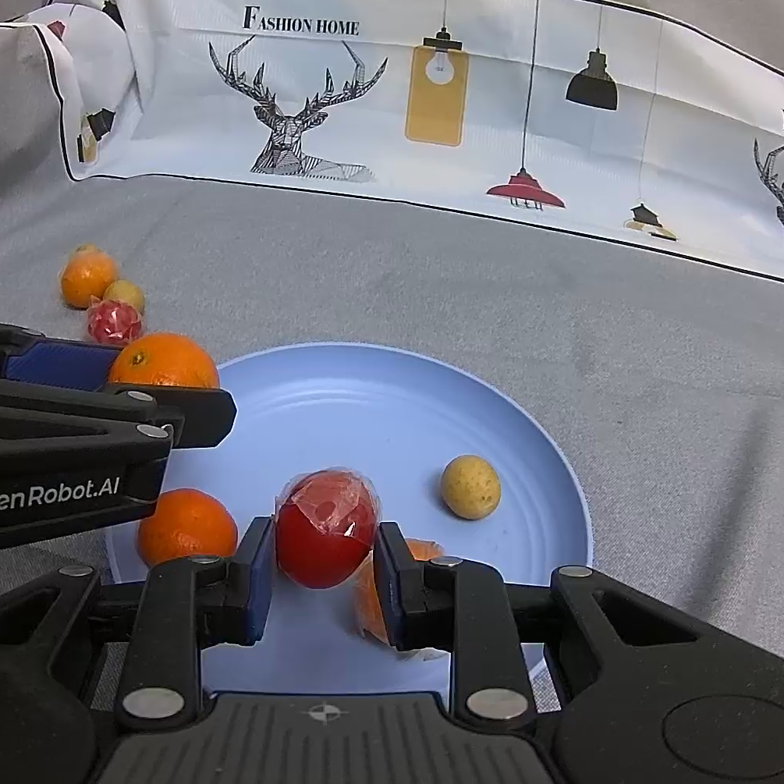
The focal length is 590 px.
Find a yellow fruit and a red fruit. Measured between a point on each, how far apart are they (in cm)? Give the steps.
Yellow fruit: at (469, 481), depth ≈ 24.6 cm
Red fruit: at (325, 520), depth ≈ 13.8 cm
Offset in the image plane ≈ 6.2 cm
Depth offset = 24.6 − 13.8 = 10.8 cm
Distance = √(offset in the image plane² + depth offset²) = √(6.2² + 10.8²) = 12.5 cm
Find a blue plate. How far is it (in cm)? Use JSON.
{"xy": [377, 411], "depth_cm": 29.9}
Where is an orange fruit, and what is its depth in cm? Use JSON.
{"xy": [186, 523], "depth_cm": 21.1}
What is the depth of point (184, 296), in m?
0.382
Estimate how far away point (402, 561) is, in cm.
11.2
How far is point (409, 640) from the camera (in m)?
0.096
